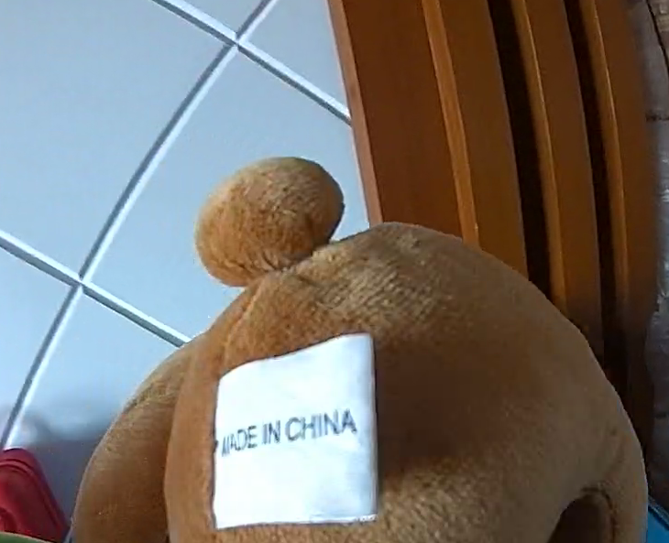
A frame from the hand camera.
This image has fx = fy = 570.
Could you estimate how far the brown plush bear @ (387,502) is from the camera (centimeters)? Round it. The camera's distance to the brown plush bear @ (387,502) comes out to 7 cm.
The point at (378,394) vs the point at (1,26), which is nearer the lens? The nearer to the camera, of the point at (378,394) and the point at (1,26), is the point at (378,394).
Distance, the point at (269,247) to the brown plush bear @ (387,502) (centimeters)? Round it. Measured in 3D, the distance from the point at (269,247) to the brown plush bear @ (387,502) is 5 cm.
What depth would a depth sensor at the camera report for the point at (488,368) (centimeters)? Round it. The depth of the point at (488,368) is 8 cm.
Which object, the point at (71,323) or the point at (269,247), has more distance to the camera? Of the point at (71,323) and the point at (269,247), the more remote from the camera is the point at (71,323).
In this picture, how far from the camera is the point at (377,82) (centimeters)? Round it. The distance from the camera to the point at (377,82) is 75 cm.
How far back from the lens is the point at (247,372) (centimeters)? Round it. Seen from the camera, the point at (247,372) lies at a depth of 9 cm.
